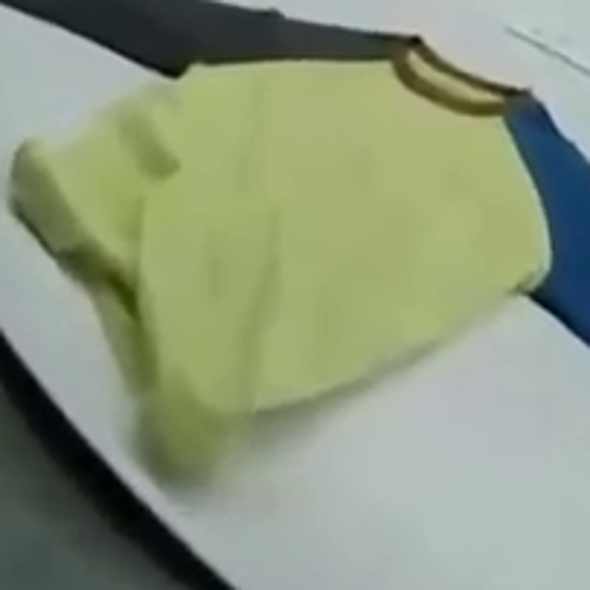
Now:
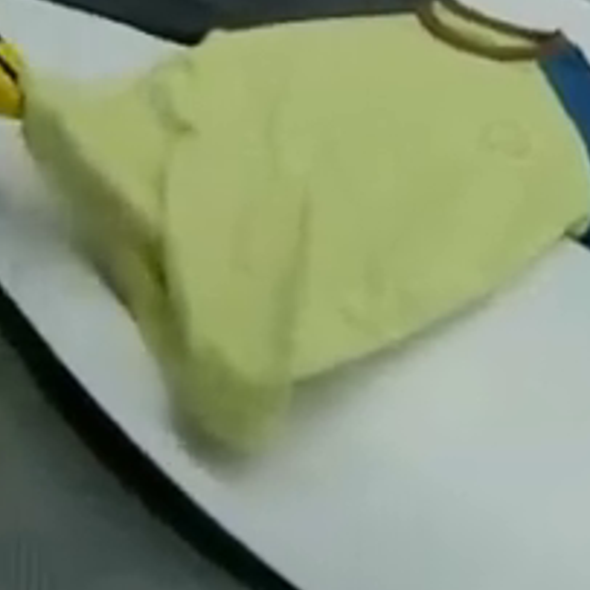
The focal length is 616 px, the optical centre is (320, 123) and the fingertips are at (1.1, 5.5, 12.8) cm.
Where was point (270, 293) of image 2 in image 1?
[237, 326]
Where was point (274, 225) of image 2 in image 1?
[245, 259]
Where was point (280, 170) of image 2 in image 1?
[253, 206]
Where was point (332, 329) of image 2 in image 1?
[294, 365]
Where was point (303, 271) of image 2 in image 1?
[270, 307]
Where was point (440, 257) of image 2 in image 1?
[398, 303]
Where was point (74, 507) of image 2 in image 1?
[43, 516]
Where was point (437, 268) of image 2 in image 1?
[395, 313]
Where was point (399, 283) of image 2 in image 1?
[359, 325]
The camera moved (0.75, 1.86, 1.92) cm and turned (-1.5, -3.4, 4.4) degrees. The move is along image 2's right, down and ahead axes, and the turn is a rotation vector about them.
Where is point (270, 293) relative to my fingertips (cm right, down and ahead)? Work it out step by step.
Same point in image 1: (237, 326)
Lens distortion: too large to triangulate
Estimated depth ≈ 28.5 cm
Right of the camera ≈ -2.4 cm
Down from the camera ≈ 8.1 cm
Offset = (right, down, depth) - fingertips = (-2.4, 8.1, 28.5) - (1.1, 5.5, 12.8) = (-3.5, 2.6, 15.7) cm
If I closed now, would that point be between the fingertips? no
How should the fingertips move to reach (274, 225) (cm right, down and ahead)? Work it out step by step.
Same point in image 1: (245, 259)
Lens distortion: too large to triangulate
Estimated depth ≈ 33.3 cm
Right of the camera = (x - centre x) · depth / focal length = (274 - 320) · 33.3 / 616 = -2.5 cm
Down from the camera = (y - centre y) · depth / focal length = (225 - 123) · 33.3 / 616 = 5.5 cm
Offset = (right, down, depth) - fingertips = (-2.5, 5.5, 33.3) - (1.1, 5.5, 12.8) = (-3.6, 0.0, 20.5) cm
If I closed now, would that point be between the fingertips? no
